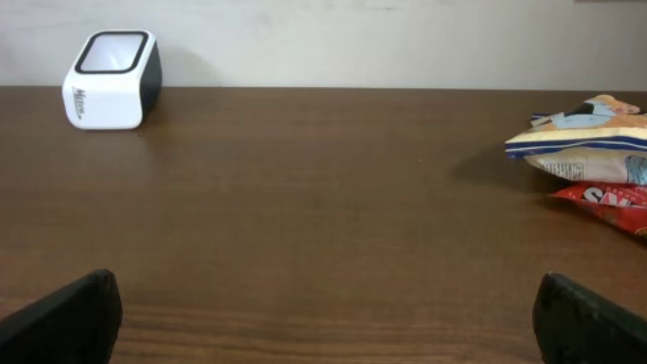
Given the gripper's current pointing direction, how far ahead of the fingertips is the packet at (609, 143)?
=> 19.8 cm
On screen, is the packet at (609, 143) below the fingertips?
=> No
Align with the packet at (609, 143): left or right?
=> Right
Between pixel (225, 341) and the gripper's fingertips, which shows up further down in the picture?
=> Pixel (225, 341)
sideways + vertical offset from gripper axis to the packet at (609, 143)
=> Right: 19.7 cm and down: 5.6 cm
